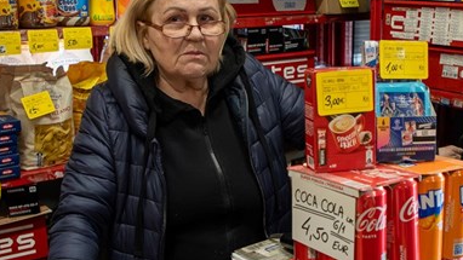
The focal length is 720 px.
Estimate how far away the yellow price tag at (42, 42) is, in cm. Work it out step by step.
Edge pixels: (27, 41), (59, 41)
Actual span ≈ 13.3 cm
Span in the image = 59 - 27 = 32 px
Depth = focal length * actual span / span in the image = 720 * 13.3 / 32 = 299.2 cm
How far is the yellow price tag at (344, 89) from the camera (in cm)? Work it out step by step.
Edge pixels: (315, 92), (374, 92)
Actual span ≈ 10.6 cm
Span in the image = 374 - 315 = 59 px
Depth = focal length * actual span / span in the image = 720 * 10.6 / 59 = 129.4 cm
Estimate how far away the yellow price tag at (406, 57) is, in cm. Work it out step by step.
Edge pixels: (378, 60), (428, 60)
Actual span ≈ 10.1 cm
Span in the image = 428 - 378 = 50 px
Depth = focal length * actual span / span in the image = 720 * 10.1 / 50 = 145.4 cm
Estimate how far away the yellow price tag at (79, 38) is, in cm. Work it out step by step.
Edge pixels: (62, 38), (93, 38)
Actual span ≈ 13.2 cm
Span in the image = 93 - 62 = 31 px
Depth = focal length * actual span / span in the image = 720 * 13.2 / 31 = 306.6 cm
